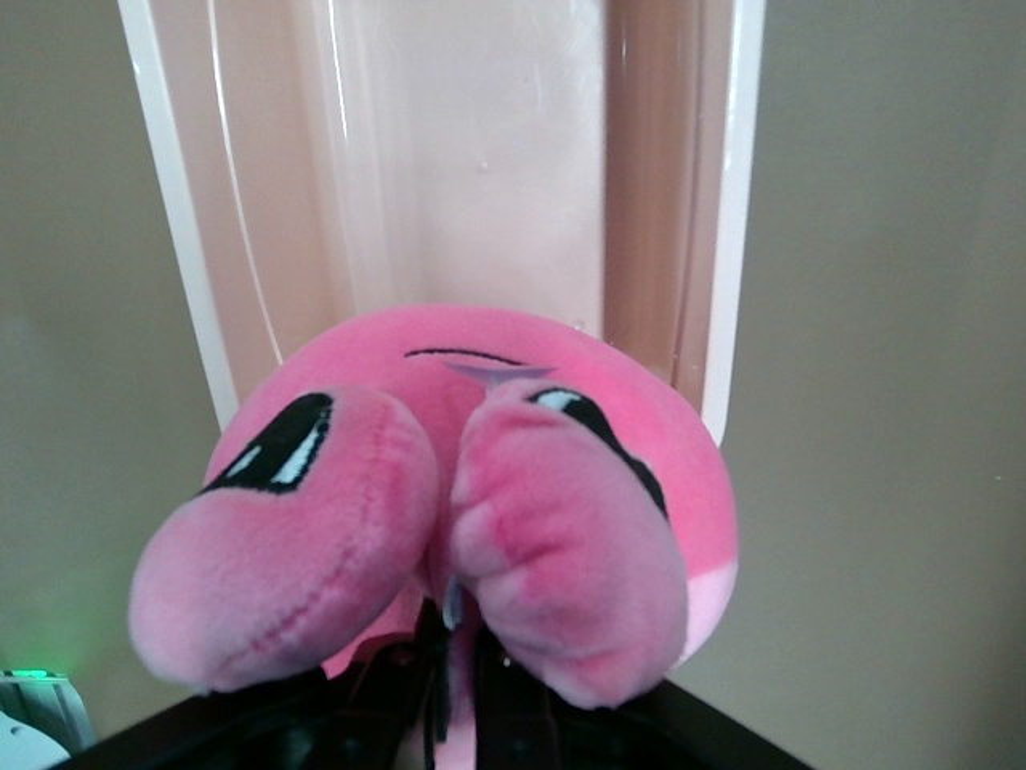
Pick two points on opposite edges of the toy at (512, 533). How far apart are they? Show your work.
True size ≈ 14.2 cm
Edge pixels: (209, 470), (733, 579)
Size in the image = √((733 − 209)² + (579 − 470)²) = 535 px
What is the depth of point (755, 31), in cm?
23.4
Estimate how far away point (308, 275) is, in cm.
37.3
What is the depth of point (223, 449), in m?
0.15
